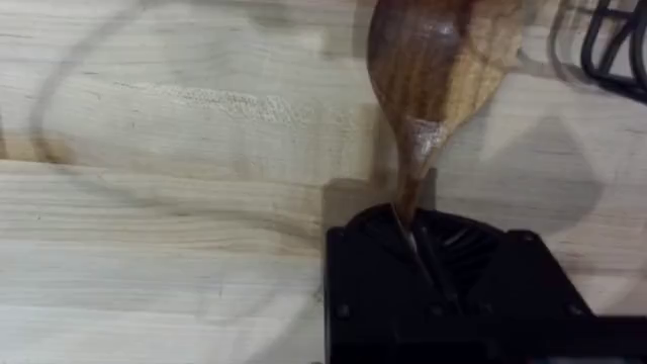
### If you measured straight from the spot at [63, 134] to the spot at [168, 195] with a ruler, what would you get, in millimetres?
58 mm

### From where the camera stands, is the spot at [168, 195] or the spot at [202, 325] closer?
The spot at [168, 195]

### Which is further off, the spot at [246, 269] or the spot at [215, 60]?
The spot at [246, 269]

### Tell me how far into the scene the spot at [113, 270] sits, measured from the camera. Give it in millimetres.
213 mm

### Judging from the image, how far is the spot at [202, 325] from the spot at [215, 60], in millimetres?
158 mm

